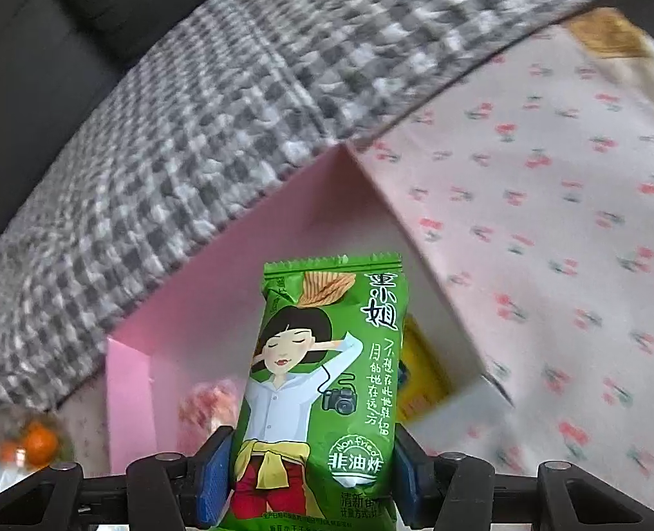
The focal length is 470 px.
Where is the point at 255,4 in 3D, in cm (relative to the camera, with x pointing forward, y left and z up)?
(55.3, 8.9, 34.2)

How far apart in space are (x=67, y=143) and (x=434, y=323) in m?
0.755

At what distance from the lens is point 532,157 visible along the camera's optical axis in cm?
27.6

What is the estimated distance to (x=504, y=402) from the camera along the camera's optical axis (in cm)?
20.6

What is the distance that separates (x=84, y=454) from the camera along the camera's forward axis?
0.402 metres

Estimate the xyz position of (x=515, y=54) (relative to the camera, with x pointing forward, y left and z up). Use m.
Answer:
(0.309, -0.137, 0.157)

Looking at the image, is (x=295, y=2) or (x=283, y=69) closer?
(x=283, y=69)

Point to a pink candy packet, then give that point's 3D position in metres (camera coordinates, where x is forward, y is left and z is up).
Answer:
[207,403], at (0.294, 0.077, -0.088)

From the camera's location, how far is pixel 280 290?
0.141 meters

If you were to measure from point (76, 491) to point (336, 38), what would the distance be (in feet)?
1.189

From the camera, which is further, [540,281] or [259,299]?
[259,299]

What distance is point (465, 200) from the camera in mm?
292

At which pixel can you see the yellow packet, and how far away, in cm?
(423,384), 22.4 cm

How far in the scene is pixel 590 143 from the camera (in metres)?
0.256

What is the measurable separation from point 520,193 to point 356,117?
0.433ft

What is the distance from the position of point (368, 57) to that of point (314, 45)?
0.179ft

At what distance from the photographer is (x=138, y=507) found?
69 mm

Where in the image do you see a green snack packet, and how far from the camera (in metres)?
[323, 390], 0.118 metres

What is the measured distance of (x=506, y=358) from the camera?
8.95 inches

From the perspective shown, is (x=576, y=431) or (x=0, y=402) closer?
(x=576, y=431)
